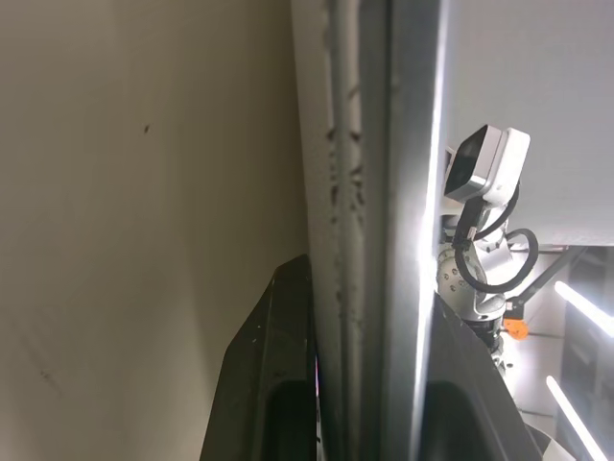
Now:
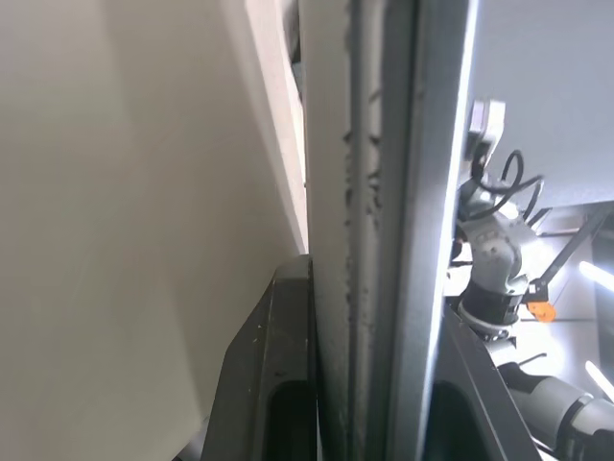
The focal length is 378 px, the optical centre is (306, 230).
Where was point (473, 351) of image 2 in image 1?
on the gripper
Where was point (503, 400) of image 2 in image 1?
on the gripper
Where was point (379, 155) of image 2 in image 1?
moved
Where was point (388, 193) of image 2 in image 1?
moved
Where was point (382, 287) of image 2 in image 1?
moved
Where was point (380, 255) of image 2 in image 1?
moved
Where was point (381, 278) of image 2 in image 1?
moved
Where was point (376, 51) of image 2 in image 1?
moved
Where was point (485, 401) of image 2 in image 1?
on the gripper
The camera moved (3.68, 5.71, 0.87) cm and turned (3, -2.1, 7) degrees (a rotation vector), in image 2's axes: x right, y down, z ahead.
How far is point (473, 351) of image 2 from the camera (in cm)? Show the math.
Same point in image 1: it moves with the camera, so can't triangulate
Depth ≈ 6.7 cm
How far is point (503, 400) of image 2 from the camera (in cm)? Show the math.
Same point in image 1: it moves with the camera, so can't triangulate
Depth ≈ 5.9 cm
